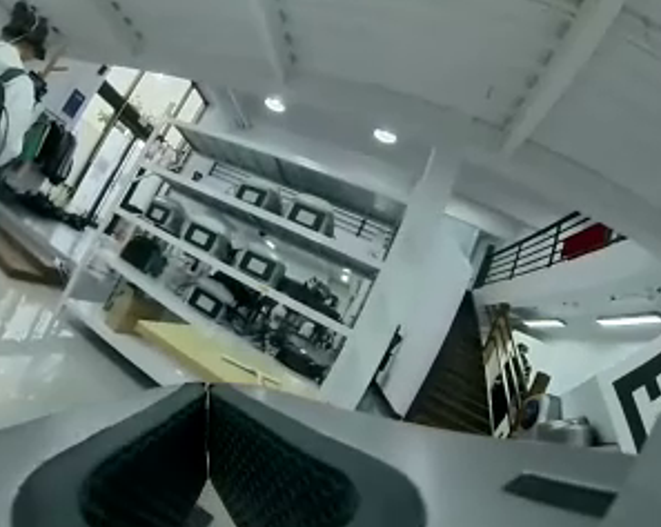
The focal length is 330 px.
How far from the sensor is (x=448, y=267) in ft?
16.047

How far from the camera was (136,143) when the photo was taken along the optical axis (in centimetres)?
573.0

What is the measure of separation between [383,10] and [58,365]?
9.810 ft

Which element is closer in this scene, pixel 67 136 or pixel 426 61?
pixel 426 61

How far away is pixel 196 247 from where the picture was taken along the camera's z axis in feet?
6.957

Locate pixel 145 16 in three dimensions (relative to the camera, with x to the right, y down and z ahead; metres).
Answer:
(-1.618, -2.454, 2.414)

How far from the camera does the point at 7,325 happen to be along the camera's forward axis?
1410 mm

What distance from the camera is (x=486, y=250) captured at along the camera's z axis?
7687mm

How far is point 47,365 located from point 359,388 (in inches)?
76.53

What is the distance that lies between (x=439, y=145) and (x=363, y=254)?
122.2 centimetres

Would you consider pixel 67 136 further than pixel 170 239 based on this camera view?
Yes

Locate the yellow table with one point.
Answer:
[230,361]

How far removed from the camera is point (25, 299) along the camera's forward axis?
1848 mm

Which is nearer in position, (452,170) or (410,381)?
(452,170)

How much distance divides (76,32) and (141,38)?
119.3 cm

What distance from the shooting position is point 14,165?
10.428ft

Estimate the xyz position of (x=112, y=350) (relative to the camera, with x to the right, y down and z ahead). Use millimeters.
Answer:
(-1581, 714, 2147)

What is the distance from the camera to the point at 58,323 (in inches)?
75.87
